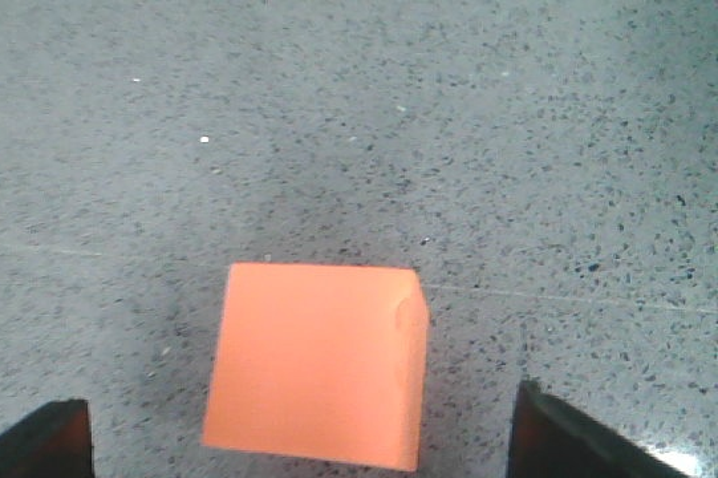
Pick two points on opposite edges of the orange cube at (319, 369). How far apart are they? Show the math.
True size ≈ 6.0 cm
Edge pixels: (309, 457), (332, 266)
Size in pixels = √((332 − 309)² + (457 − 266)²) = 192 px
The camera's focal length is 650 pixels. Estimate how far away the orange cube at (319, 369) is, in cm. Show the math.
Distance from the camera = focal length × true size ÷ size in pixels = 650 × 6.0 ÷ 192 = 20.3 cm
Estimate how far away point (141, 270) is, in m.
0.293
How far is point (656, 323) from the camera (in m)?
0.235
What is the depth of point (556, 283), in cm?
24.7
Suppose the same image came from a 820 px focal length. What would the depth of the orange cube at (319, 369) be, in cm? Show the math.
Distance from the camera = focal length × true size ÷ size in pixels = 820 × 6.0 ÷ 192 = 25.6 cm
